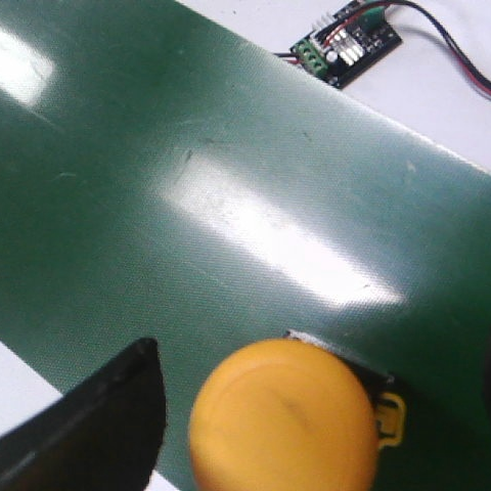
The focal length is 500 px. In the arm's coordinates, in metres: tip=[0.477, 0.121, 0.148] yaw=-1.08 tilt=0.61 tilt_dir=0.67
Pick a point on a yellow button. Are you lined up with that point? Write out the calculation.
Yellow button: at (283, 421)
Going straight down, the gripper lands at: (330, 371)
Gap right in the image ≈ -0.007 m
Gap up in the image ≈ -0.009 m
Image right, in the arm's axes = (cos(yaw), sin(yaw)) = (cos(-1.08), sin(-1.08)) = (0.471, -0.882)
Image up, in the arm's axes = (-sin(yaw), cos(yaw)) = (0.882, 0.471)
Move = gap right × image right + gap up × image up = -0.007 × (0.471, -0.882) + (-0.009) × (0.882, 0.471) = (-0.011, 0.002) m
Goal = tip + move = (0.477, 0.121) + (-0.011, 0.002) = (0.466, 0.123) m
Distance to move = √((-0.011)² + 0.002²) = 0.011 m
Lined up (within 0.02 m)? 0.011 < 0.02, so yes
